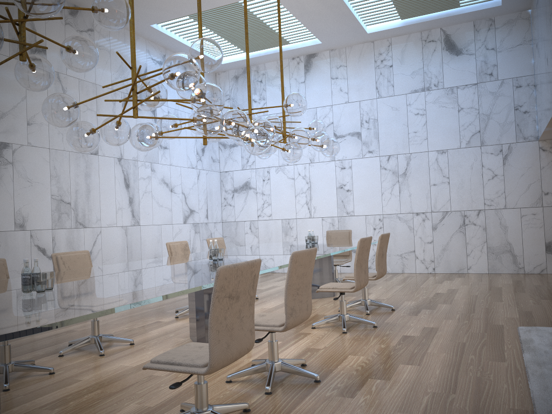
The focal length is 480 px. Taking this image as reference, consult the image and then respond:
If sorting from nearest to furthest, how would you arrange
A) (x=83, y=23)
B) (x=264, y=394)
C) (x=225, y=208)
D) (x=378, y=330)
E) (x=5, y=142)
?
(x=264, y=394), (x=378, y=330), (x=5, y=142), (x=83, y=23), (x=225, y=208)

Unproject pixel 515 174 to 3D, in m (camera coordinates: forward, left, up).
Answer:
(9.15, -4.58, 0.62)

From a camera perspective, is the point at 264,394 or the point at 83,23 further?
the point at 83,23

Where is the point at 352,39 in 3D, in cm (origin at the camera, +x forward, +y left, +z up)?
(1014, -163, 356)

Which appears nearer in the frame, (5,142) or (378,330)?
(378,330)

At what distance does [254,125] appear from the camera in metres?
5.00

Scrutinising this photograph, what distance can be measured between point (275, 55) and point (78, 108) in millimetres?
7639

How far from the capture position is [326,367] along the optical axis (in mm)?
3920

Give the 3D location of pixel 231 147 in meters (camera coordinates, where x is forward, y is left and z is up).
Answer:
(11.80, 1.10, 1.47)

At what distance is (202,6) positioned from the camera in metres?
8.29

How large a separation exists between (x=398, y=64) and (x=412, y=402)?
27.5 feet

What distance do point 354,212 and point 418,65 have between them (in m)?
3.35

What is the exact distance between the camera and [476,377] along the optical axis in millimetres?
3515

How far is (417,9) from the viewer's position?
9.09 metres

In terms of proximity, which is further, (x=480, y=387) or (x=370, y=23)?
(x=370, y=23)

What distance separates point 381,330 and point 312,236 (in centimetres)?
260

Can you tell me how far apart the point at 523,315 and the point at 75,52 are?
5.33m

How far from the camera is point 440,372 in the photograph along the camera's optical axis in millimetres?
3657

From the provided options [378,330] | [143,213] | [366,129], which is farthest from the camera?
[366,129]

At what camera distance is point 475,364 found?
3.83m

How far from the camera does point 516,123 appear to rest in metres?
9.15

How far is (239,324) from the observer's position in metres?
2.74

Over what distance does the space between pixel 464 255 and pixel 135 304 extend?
27.5ft
